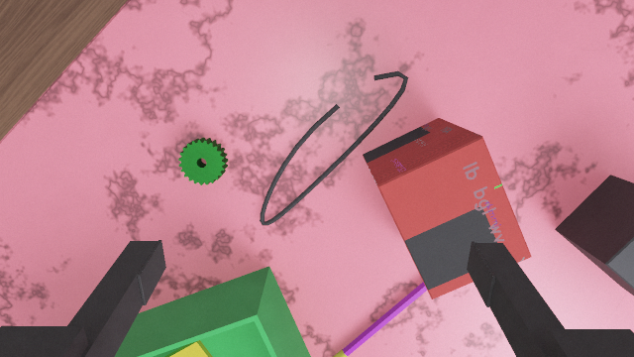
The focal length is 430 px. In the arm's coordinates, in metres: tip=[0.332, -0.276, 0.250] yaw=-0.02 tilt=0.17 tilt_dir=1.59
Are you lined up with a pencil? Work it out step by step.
Pencil: pixel (382, 321)
Where the gripper would land: (318, 162)
Offset right in the picture ≈ 0.048 m
Offset up in the picture ≈ -0.119 m
Picture right, in the arm's axes = (cos(yaw), sin(yaw)) = (cos(-0.02), sin(-0.02)) = (1.000, -0.020)
Picture up, in the arm's axes = (-sin(yaw), cos(yaw)) = (0.020, 1.000)
Move = offset right × picture right + offset up × picture up = 0.048 × (1.000, -0.020) + (-0.119) × (0.020, 1.000) = (0.046, -0.120) m
Target = tip + move = (0.332, -0.276) + (0.046, -0.120) = (0.378, -0.396) m
Length of the move = √(0.046² + (-0.120)²) = 0.129 m
Lined up (within 0.02 m)? 0.129 ≥ 0.02, so no
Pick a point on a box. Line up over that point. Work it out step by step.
Box: pixel (445, 200)
Where the gripper would land: (318, 162)
Offset right in the picture ≈ 0.064 m
Offset up in the picture ≈ -0.002 m
Picture right, in the arm's axes = (cos(yaw), sin(yaw)) = (cos(-0.02), sin(-0.02)) = (1.000, -0.020)
Picture up, in the arm's axes = (-sin(yaw), cos(yaw)) = (0.020, 1.000)
Move = offset right × picture right + offset up × picture up = 0.064 × (1.000, -0.020) + (-0.002) × (0.020, 1.000) = (0.064, -0.003) m
Target = tip + move = (0.332, -0.276) + (0.064, -0.003) = (0.396, -0.279) m
Length of the move = √(0.064² + (-0.003)²) = 0.064 m
Lined up before moving (within 0.02 m)? 0.064 ≥ 0.02, so no
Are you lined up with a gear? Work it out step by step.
Gear: pixel (196, 164)
Where the gripper would land: (318, 162)
Offset right in the picture ≈ -0.081 m
Offset up in the picture ≈ 0.000 m
Picture right, in the arm's axes = (cos(yaw), sin(yaw)) = (cos(-0.02), sin(-0.02)) = (1.000, -0.020)
Picture up, in the arm's axes = (-sin(yaw), cos(yaw)) = (0.020, 1.000)
Move = offset right × picture right + offset up × picture up = -0.081 × (1.000, -0.020) + 0.000 × (0.020, 1.000) = (-0.081, 0.002) m
Target = tip + move = (0.332, -0.276) + (-0.081, 0.002) = (0.251, -0.274) m
Length of the move = √((-0.081)² + 0.002²) = 0.081 m
Lined up (within 0.02 m)? 0.081 ≥ 0.02, so no
